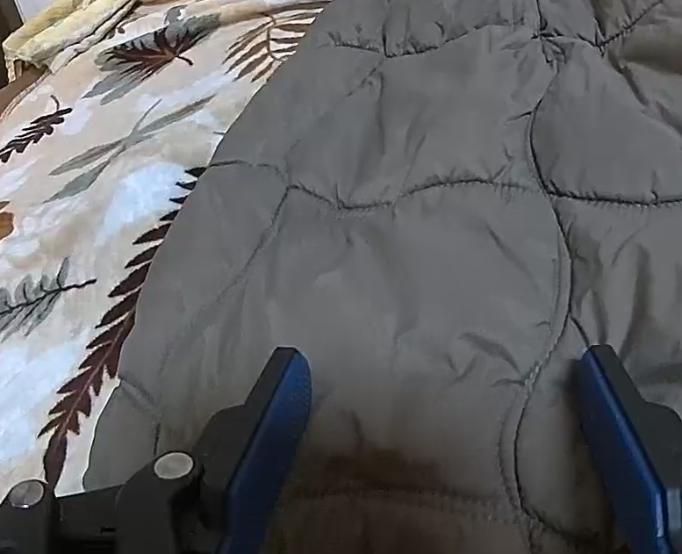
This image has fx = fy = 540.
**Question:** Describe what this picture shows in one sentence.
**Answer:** A gripper with blue-padded jaws is held over a grey quilted fabric item that lies on a pale cloth printed with leaves.

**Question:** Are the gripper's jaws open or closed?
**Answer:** The gripper's jaws are open.

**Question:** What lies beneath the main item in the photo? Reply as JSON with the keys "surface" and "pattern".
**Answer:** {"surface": "fabric", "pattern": "leaves"}

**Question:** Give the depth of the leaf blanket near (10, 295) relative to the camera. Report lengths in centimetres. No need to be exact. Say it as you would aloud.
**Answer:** Thirty-two centimetres

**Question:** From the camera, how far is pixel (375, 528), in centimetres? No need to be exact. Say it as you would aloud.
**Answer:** Eleven centimetres

